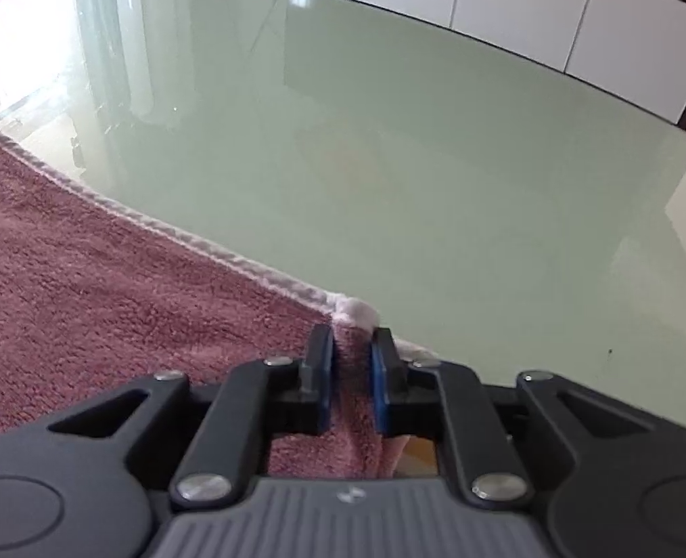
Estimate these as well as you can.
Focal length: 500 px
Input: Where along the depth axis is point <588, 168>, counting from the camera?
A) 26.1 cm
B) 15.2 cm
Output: A
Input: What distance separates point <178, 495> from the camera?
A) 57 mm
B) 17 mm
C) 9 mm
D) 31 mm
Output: A
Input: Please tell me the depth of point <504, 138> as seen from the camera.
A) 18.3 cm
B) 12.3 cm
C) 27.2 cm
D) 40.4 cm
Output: C
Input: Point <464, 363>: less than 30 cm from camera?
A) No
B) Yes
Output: B
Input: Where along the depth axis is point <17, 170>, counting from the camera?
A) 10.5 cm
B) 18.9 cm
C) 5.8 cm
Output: B
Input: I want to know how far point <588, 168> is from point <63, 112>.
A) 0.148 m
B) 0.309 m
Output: B
